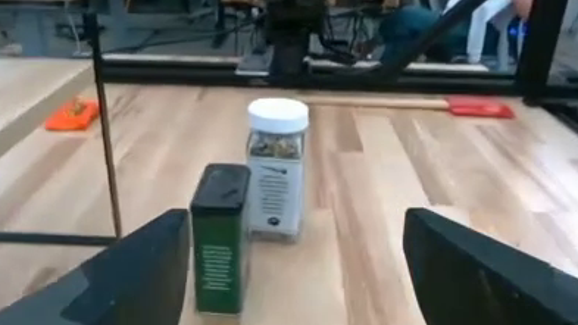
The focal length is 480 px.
Judging from the image, how far is the tin seen at (218, 259) from the surface at (28, 12), in meters? 2.642 m
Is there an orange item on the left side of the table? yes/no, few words Yes, there is one
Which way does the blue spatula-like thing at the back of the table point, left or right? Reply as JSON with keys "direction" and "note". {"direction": "right", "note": "its head is red, not blue"}
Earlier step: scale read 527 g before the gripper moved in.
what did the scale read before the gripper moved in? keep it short It read 527 g
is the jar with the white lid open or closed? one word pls closed
